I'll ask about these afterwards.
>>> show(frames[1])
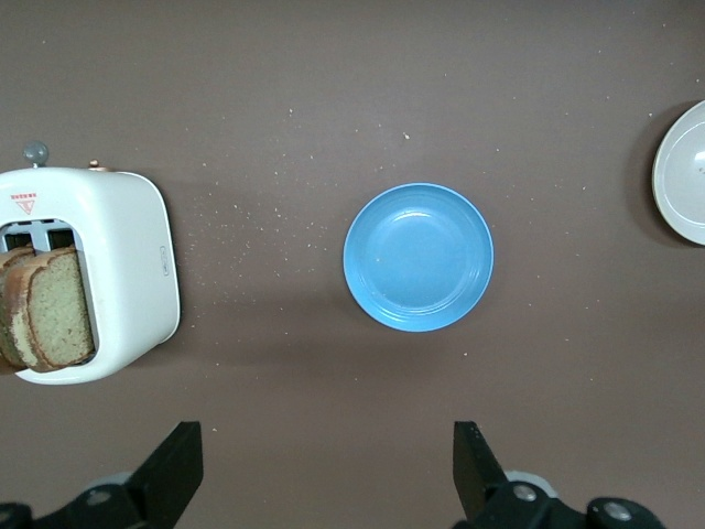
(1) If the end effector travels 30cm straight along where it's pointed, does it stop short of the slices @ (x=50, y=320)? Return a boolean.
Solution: False
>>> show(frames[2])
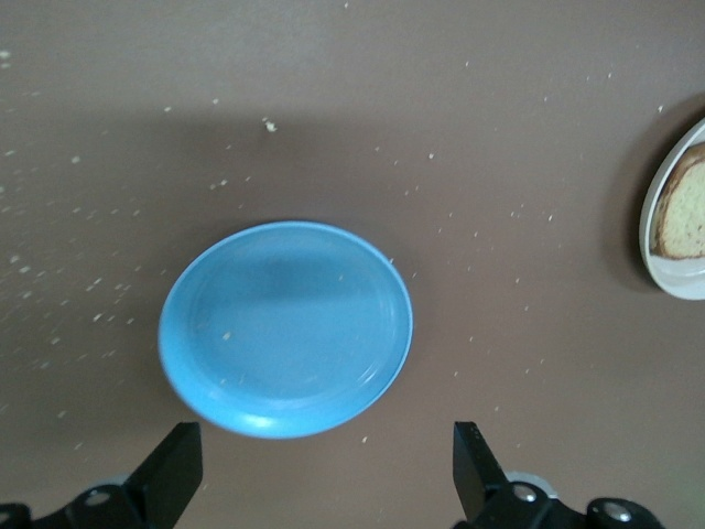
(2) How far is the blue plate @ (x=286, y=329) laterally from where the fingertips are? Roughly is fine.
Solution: 5cm left
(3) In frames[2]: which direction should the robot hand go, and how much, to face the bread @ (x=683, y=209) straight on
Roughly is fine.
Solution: 32cm right, 10cm up
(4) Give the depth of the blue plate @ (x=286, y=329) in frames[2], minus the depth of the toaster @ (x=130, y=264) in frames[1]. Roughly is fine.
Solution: -10cm
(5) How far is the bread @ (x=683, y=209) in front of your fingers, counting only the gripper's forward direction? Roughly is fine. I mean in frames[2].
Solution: 24cm
